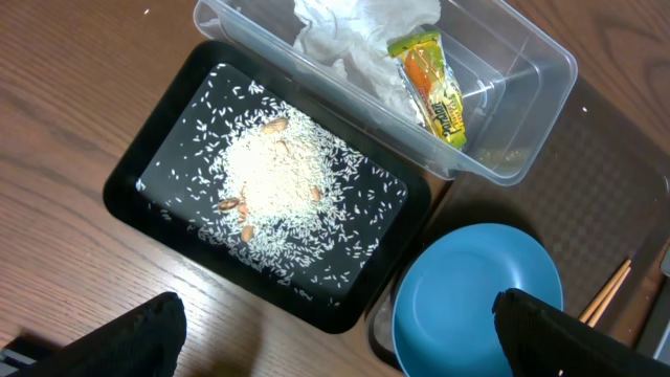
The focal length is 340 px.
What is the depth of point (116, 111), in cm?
32.9
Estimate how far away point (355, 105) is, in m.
0.322
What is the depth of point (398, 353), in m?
0.366
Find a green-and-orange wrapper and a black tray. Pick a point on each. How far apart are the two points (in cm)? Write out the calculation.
Green-and-orange wrapper: at (426, 73), depth ≈ 33.8 cm
Black tray: at (129, 204), depth ≈ 33.5 cm
Difference across the image ≈ 32.3 cm
Depth difference = 33.8 − 33.5 = 0.3 cm
Total distance = √(difference across the image² + depth difference²) = √(32.3² + 0.3²) = 32.3 cm
